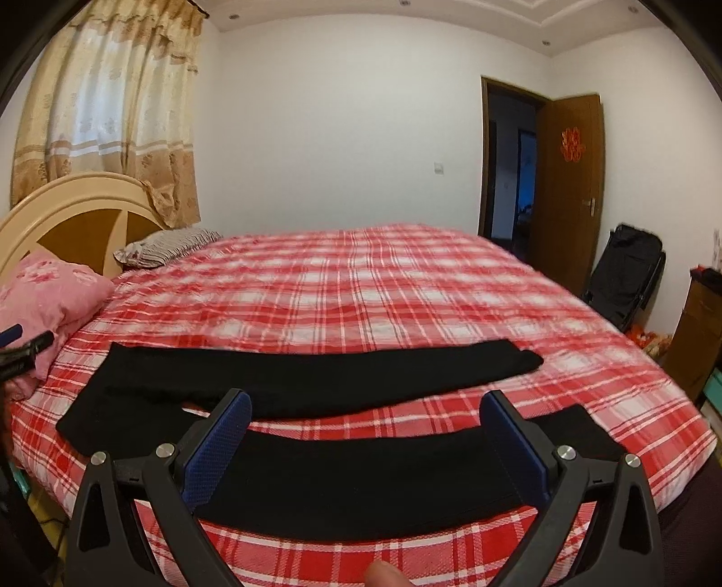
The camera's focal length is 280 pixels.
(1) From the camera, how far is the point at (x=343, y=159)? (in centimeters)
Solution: 210.3 cm
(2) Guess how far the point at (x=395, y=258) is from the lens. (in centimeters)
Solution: 103.1 cm
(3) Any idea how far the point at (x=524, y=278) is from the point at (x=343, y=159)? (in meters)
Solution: 1.865 m
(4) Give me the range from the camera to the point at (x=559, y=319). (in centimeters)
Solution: 58.9 cm
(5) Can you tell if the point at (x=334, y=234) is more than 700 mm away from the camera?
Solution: Yes
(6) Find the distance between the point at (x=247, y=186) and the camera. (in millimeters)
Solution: 2098 mm
